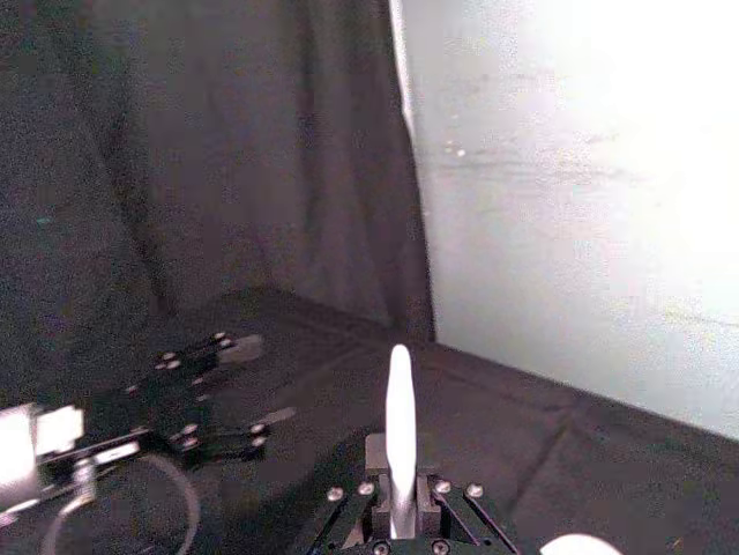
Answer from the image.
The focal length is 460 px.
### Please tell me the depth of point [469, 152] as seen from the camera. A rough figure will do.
The depth is 0.77 m.

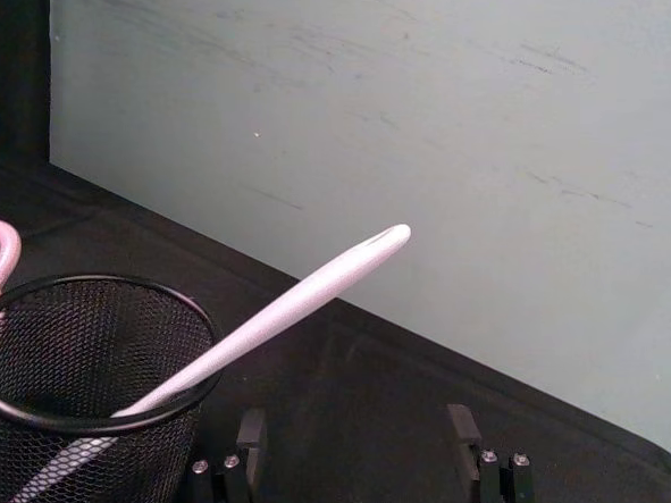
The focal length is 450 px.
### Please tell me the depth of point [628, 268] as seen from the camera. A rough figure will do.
The depth is 0.64 m.

